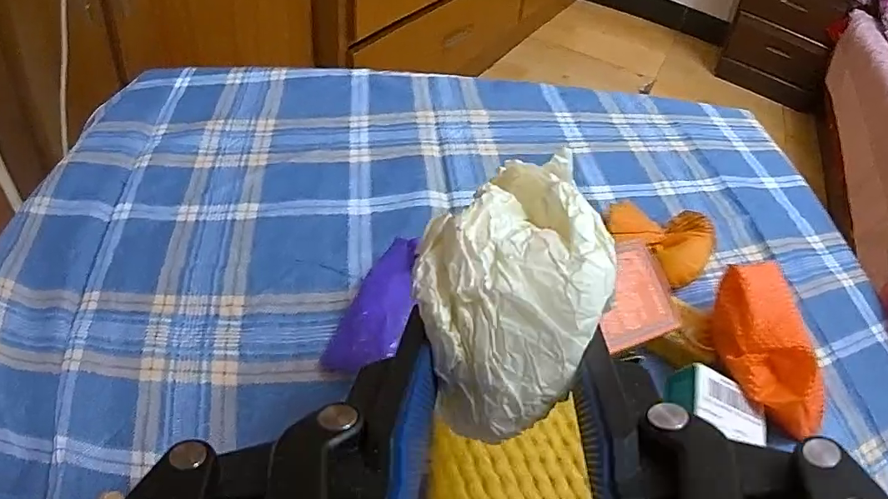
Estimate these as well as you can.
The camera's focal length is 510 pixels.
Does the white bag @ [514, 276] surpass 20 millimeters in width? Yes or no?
yes
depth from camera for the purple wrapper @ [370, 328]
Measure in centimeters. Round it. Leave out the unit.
21
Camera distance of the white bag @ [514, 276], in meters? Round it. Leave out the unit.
0.10
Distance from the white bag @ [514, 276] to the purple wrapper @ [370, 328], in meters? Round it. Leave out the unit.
0.13
